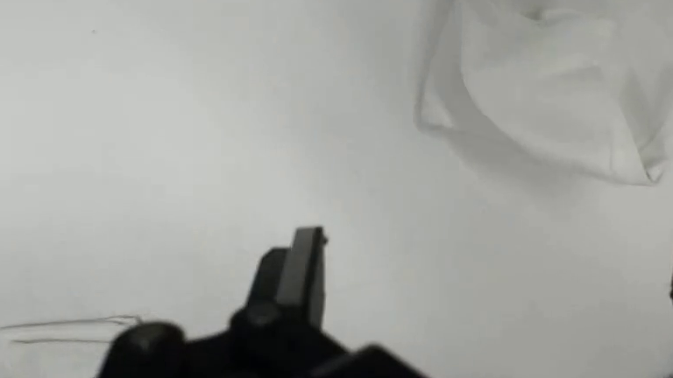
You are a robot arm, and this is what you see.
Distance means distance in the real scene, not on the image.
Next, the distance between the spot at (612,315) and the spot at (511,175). about 6.4 inches
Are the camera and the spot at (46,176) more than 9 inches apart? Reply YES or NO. YES
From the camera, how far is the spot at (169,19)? about 17.8 inches
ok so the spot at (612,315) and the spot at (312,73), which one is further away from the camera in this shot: the spot at (612,315)
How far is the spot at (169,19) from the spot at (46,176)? about 6.7 inches
